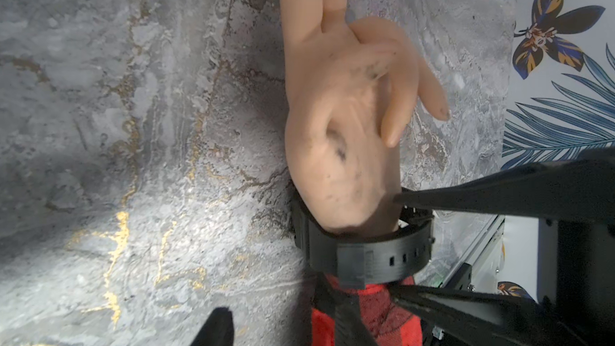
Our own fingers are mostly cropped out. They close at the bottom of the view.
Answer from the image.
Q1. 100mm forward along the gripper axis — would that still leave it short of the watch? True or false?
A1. false

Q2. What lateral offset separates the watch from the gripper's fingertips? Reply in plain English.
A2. In the left-right direction, the watch is displaced from the claw by 43mm to the right.

